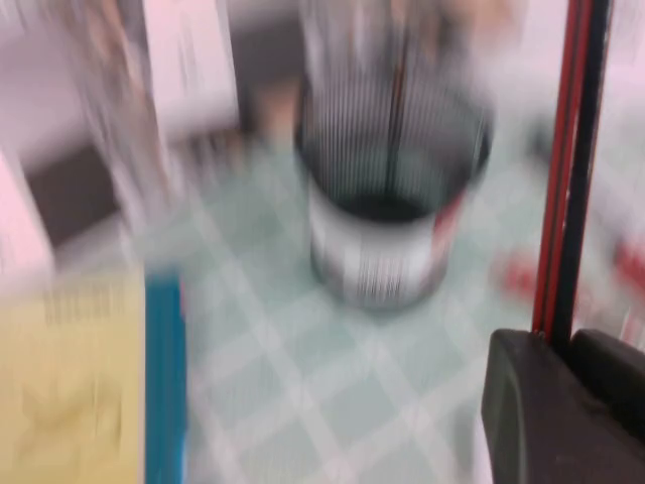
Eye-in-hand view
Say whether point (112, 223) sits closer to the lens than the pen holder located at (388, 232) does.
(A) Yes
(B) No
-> B
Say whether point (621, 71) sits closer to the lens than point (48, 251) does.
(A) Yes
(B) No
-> B
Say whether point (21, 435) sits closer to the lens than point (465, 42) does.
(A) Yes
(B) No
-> A
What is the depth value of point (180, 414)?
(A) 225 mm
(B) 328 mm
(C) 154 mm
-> B
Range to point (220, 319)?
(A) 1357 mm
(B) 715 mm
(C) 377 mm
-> C
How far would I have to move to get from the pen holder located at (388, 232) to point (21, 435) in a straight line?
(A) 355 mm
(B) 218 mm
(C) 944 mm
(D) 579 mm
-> B
